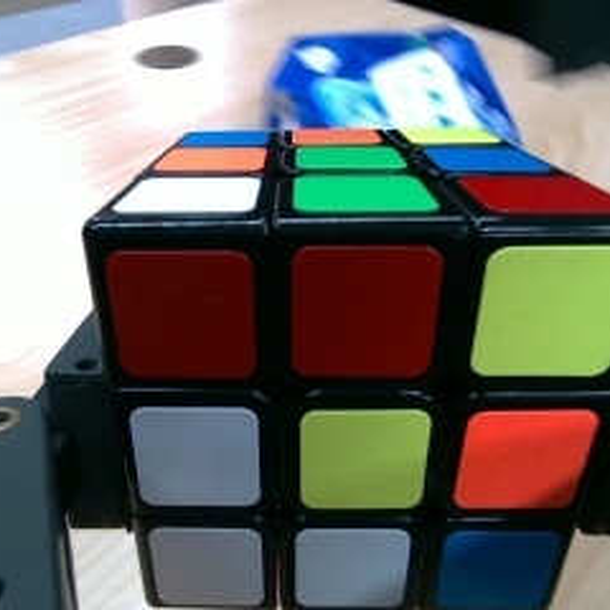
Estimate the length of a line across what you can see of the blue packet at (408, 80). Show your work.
Physical size ≈ 12.3 cm
Endpoints: (276, 74), (495, 85)
Size in pixels = √((495 − 276)² + (85 − 74)²) = 219 px
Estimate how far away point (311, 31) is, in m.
0.47
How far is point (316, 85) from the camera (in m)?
0.30
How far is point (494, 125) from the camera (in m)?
0.29
